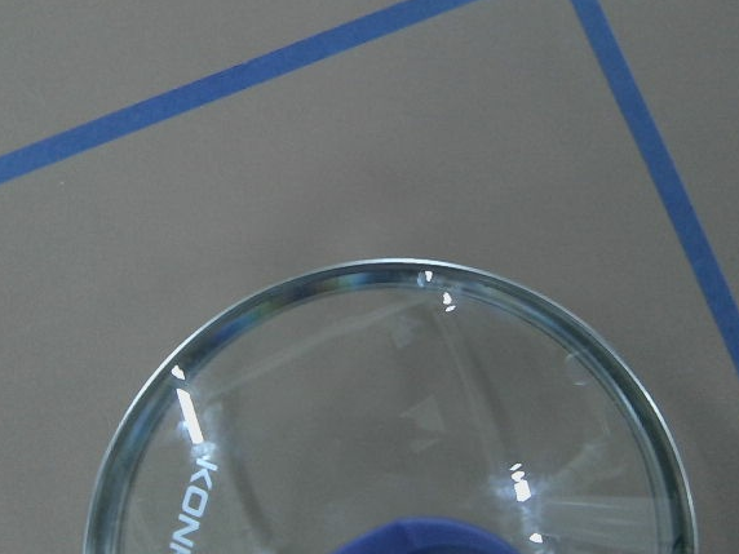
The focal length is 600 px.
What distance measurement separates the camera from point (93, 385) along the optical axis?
224 mm

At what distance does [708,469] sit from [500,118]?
0.155 metres

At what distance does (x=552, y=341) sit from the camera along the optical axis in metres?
0.204

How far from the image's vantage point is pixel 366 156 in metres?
0.232

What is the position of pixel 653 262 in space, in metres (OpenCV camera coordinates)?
(0.109, -0.005, 0.231)

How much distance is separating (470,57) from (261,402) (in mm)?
154

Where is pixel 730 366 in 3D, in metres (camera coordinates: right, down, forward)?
(0.137, 0.034, 0.228)

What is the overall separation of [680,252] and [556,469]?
97 mm

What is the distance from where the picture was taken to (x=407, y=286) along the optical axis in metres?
0.203

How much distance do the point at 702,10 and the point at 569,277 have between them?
4.70 inches

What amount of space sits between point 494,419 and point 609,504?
4.6cm

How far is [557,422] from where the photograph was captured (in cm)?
20.7

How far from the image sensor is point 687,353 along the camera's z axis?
0.748ft

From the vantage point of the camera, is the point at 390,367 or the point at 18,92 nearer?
the point at 390,367

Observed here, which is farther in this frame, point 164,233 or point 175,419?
point 164,233

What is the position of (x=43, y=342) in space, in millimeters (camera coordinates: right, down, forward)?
(-123, 25, 225)

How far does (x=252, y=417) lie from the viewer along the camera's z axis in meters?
0.209

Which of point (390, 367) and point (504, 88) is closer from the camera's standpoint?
point (390, 367)

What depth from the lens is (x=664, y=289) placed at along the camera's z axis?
0.754 ft

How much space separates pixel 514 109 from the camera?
0.235m

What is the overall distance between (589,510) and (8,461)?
21.1 cm
